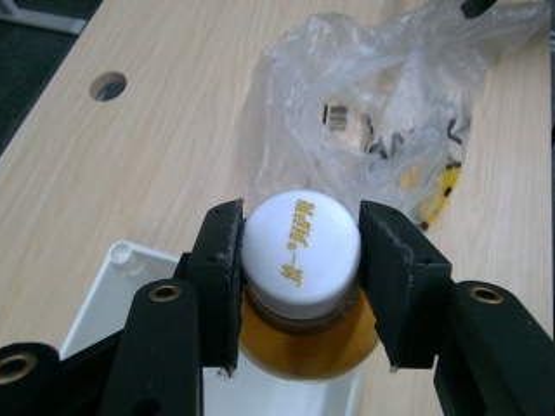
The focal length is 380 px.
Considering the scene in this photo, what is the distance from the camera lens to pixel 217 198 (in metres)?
0.397

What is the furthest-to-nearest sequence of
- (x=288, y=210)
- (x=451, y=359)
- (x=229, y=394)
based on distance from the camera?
1. (x=229, y=394)
2. (x=288, y=210)
3. (x=451, y=359)

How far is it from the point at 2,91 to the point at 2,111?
0.352ft

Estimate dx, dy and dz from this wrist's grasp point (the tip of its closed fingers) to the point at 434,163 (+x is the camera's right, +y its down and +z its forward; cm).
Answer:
(12.8, -4.5, 21.2)

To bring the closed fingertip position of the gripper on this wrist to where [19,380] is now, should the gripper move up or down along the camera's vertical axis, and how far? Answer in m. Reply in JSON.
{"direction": "down", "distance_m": 0.017}

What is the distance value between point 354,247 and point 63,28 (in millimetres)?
1839

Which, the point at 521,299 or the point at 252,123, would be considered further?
the point at 252,123

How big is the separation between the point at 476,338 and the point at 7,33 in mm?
2044

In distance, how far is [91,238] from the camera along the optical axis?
39.0 centimetres

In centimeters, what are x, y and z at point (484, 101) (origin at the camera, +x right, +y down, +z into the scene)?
(23.1, -11.9, 42.4)

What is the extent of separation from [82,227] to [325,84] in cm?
30.2

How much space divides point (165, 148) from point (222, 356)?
0.384 meters

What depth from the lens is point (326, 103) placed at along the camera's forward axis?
0.420 m

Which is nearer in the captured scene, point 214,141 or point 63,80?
point 214,141

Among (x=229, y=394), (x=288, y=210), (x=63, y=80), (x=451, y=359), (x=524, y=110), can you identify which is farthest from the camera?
(x=63, y=80)

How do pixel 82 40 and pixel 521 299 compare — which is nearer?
pixel 521 299

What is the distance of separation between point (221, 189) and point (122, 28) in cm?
30.6

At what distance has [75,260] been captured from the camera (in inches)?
14.99

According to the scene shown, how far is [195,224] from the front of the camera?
38.6cm

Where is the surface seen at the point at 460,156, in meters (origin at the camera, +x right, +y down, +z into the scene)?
(0.184, -0.052, 0.382)

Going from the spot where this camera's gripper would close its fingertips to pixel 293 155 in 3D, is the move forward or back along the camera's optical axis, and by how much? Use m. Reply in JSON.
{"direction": "forward", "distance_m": 0.238}

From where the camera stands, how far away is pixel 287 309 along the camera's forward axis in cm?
8.6

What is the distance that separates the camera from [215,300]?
0.075 m

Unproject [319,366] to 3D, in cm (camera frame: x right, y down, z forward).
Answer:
(1.1, 4.1, 9.7)

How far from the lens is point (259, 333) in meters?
0.096

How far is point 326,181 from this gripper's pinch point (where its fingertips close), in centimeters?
23.6

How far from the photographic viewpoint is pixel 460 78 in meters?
0.405
